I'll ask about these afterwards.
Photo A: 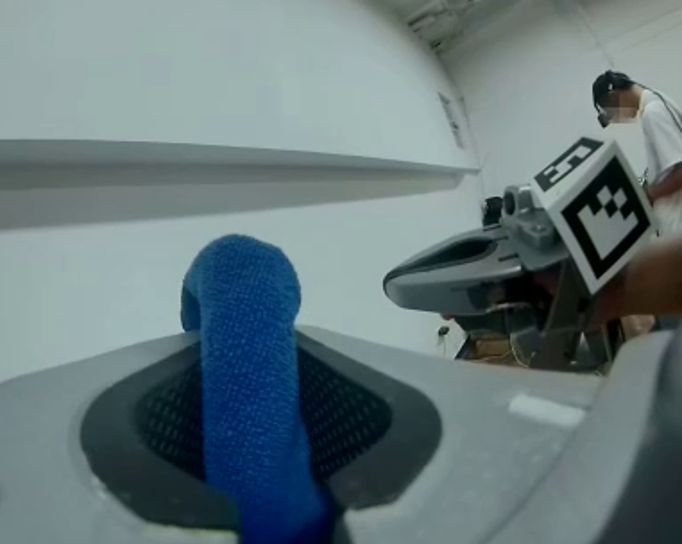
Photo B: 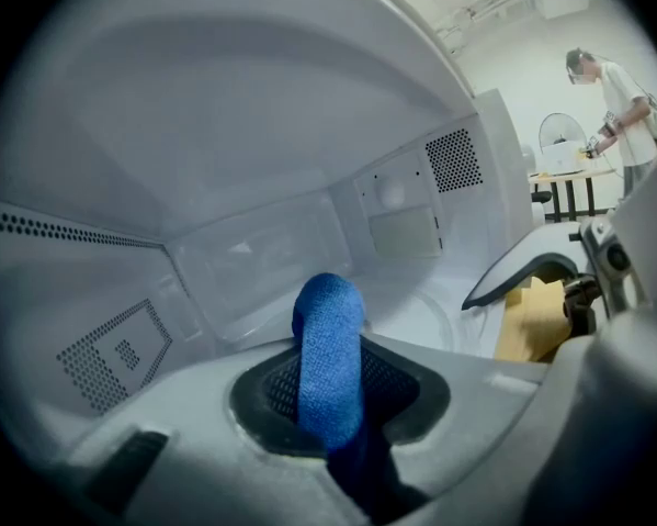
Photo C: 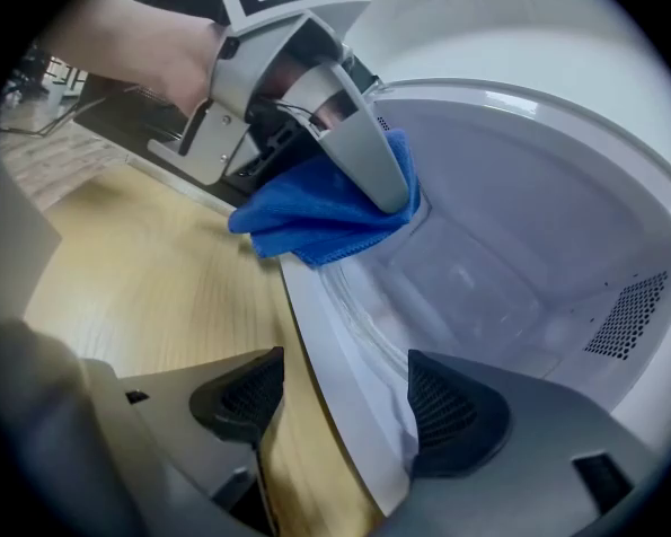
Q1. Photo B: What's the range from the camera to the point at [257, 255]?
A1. From where the picture was taken, the point at [257, 255] is about 26.1 centimetres away.

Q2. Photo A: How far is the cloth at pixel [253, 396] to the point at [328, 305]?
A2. The distance separating the cloth at pixel [253, 396] and the point at [328, 305] is roughly 105.0 centimetres.

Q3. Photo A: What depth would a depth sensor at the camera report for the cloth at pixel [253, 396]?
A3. Relative to the camera, the cloth at pixel [253, 396] sits at a depth of 7.1 centimetres.

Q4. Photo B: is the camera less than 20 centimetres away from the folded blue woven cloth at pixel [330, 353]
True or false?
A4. true

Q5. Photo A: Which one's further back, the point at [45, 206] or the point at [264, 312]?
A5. Of the point at [45, 206] and the point at [264, 312], the one sitting further away is the point at [45, 206].

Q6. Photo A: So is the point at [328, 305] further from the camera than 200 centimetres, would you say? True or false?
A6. false

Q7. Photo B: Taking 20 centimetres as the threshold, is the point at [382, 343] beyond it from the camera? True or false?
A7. false

